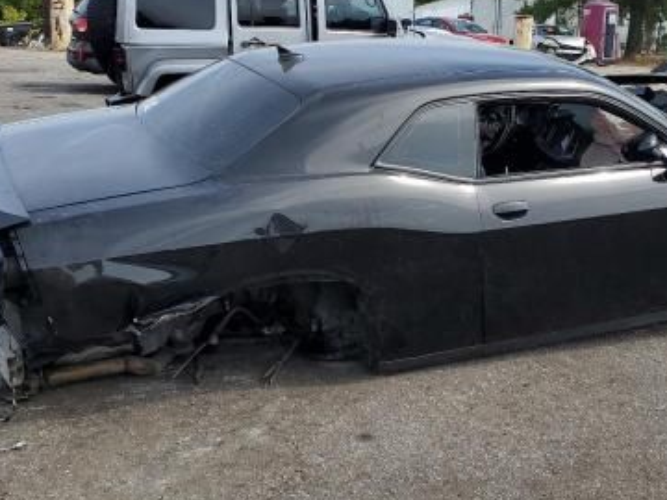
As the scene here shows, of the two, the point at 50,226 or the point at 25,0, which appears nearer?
the point at 50,226

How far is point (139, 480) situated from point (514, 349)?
167cm

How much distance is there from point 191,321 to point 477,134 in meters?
1.42

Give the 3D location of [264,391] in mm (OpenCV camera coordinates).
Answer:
(-280, 580, 3783)

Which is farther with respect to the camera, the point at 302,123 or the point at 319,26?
the point at 319,26

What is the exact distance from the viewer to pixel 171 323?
352 centimetres

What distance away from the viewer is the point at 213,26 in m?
10.9

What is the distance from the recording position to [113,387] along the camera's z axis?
3.79 meters

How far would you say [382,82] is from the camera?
386 cm

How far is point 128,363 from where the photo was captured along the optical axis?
12.3 ft

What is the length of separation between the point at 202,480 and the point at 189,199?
1.02 m

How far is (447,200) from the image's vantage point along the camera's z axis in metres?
3.70

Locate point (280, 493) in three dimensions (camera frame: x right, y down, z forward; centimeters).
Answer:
(-17, 81, 307)

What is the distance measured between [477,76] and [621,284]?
3.78ft

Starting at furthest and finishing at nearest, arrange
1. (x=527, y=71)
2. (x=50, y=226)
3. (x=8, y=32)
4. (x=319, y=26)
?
(x=8, y=32) → (x=319, y=26) → (x=527, y=71) → (x=50, y=226)

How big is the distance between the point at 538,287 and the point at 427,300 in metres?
0.53

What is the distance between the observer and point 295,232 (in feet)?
11.4

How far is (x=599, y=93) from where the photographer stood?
408 centimetres

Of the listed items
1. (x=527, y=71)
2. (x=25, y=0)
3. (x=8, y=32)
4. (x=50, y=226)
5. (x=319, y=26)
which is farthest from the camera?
(x=25, y=0)

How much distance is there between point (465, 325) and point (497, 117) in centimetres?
96

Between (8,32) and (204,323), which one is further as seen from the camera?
(8,32)

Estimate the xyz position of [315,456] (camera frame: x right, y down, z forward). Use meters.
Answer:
(-0.06, 0.74, 3.30)

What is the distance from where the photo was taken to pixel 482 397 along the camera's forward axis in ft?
12.3
